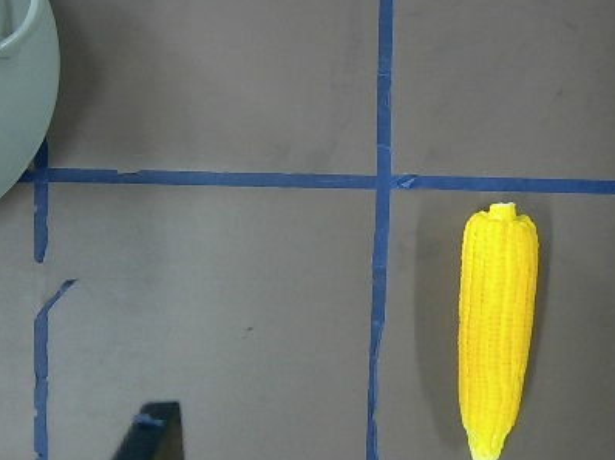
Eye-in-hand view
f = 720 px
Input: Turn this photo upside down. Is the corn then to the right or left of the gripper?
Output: left
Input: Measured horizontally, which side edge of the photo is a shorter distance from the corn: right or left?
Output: right
